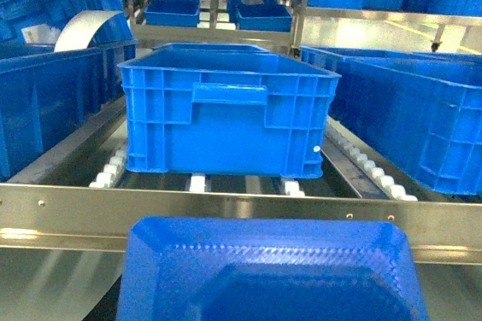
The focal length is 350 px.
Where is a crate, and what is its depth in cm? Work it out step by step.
Position in the image: (226, 113)
Edges: (126, 106), (327, 114)
Size in pixels = √((327 - 126)² + (114 - 106)²) = 201 px
Real size ≈ 28.9 cm
Depth = focal length × real size / size in pixels = 350 × 28.9 / 201 = 50.3 cm
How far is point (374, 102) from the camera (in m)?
0.699
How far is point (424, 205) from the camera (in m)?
0.458
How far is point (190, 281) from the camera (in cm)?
7.1
